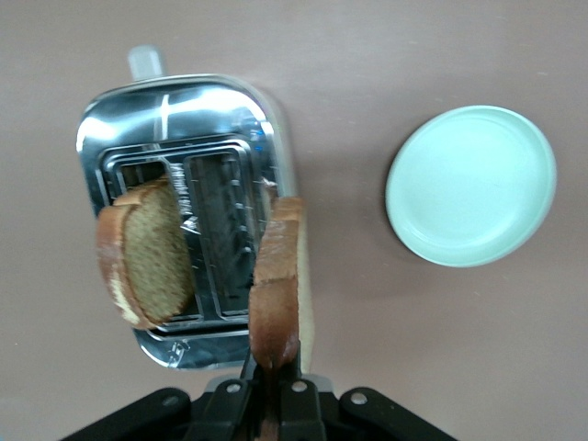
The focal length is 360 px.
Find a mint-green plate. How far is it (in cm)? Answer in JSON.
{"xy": [470, 188], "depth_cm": 44.6}
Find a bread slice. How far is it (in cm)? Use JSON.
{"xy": [143, 256], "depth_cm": 25.8}
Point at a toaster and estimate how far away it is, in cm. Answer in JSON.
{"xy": [207, 130], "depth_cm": 25.3}
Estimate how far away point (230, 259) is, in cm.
29.9
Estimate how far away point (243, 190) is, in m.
0.271
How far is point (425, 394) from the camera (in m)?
0.558
